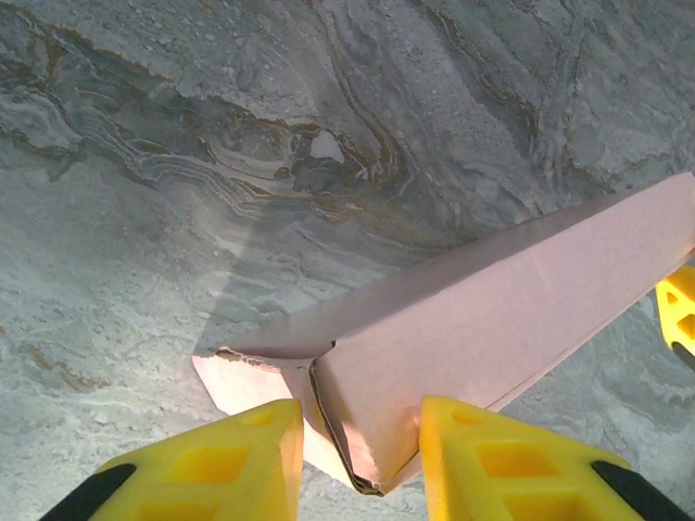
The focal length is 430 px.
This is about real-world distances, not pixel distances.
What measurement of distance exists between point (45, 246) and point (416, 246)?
0.20 metres

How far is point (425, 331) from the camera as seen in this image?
106 millimetres

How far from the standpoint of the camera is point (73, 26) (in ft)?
0.61

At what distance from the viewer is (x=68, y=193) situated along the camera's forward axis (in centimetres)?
18.0

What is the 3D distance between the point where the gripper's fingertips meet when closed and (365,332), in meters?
0.02

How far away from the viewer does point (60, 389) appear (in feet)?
0.56

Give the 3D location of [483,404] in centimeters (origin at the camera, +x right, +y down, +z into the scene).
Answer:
(3.4, 3.7, 11.0)

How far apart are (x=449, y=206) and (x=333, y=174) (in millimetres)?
90

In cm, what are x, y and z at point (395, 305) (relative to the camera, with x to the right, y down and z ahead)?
(1.2, 1.2, 11.8)

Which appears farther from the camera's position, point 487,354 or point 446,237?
point 446,237

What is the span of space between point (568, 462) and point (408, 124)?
25.1 cm

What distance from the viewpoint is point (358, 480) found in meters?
0.09

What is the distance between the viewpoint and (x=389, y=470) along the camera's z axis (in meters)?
0.09

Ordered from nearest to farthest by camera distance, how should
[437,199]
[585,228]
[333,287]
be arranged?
[585,228]
[333,287]
[437,199]

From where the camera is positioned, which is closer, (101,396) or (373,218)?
(101,396)

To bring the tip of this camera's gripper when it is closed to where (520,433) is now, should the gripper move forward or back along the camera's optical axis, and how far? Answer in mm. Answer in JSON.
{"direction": "back", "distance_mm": 21}

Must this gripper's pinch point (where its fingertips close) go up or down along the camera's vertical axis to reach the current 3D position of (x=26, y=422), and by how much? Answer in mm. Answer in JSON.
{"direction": "down", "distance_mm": 28}

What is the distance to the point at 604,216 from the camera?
0.16 m

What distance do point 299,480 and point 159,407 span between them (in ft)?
0.41

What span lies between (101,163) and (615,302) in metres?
0.22

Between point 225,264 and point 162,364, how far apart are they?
0.05 m

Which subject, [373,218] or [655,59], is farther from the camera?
[655,59]

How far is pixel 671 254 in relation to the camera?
0.582 ft

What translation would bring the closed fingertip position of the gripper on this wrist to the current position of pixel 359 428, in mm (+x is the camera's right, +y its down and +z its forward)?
(0, 1, -2)

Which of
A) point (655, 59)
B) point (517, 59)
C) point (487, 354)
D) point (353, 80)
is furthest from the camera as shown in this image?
point (655, 59)

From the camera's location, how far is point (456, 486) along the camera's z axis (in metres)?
0.06

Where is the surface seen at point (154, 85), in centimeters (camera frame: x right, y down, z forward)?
(-9.5, -8.4, 20.2)
